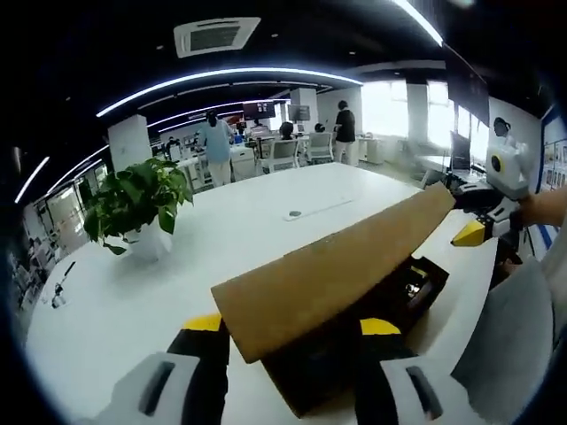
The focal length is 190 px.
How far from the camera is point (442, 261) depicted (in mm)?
355

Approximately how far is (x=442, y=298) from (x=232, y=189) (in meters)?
0.97

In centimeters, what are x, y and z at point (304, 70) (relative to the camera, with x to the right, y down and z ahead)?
(28.0, -374.9, 315.5)

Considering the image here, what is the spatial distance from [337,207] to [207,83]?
16.261 ft

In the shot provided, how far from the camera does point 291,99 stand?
16.897ft

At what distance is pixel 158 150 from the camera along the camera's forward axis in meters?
4.41

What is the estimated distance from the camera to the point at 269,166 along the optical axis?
250.9 centimetres

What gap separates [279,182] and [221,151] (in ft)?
6.54

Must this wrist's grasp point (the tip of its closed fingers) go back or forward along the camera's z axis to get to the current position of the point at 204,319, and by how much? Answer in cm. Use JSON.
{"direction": "back", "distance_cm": 3.6}

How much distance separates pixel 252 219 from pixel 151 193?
1.115 feet

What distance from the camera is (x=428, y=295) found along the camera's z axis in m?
0.21

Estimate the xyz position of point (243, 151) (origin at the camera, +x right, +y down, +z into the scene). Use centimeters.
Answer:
(-80.7, -129.5, 279.9)

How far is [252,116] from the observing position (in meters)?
2.71

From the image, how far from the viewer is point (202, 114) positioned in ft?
16.23

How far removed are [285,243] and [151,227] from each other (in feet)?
1.24

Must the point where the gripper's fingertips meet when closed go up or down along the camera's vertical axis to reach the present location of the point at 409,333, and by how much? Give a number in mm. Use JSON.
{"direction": "down", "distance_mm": 120}

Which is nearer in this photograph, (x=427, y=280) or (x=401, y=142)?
(x=427, y=280)

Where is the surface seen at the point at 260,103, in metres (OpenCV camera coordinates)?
(-0.549, -2.229, 2.674)

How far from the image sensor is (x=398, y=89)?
3139 millimetres

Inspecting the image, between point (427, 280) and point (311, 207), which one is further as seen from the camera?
point (311, 207)

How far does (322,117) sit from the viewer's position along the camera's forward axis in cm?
554.0

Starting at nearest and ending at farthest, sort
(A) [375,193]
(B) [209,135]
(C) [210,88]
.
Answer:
1. (A) [375,193]
2. (B) [209,135]
3. (C) [210,88]

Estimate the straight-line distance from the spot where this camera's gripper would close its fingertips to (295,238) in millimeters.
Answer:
377

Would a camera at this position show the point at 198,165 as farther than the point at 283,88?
No

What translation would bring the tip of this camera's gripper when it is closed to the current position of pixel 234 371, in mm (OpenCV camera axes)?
(-84, 160, 87)

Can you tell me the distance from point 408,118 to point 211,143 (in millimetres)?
4415

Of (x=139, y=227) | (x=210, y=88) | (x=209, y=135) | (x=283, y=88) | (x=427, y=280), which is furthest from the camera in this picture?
(x=283, y=88)
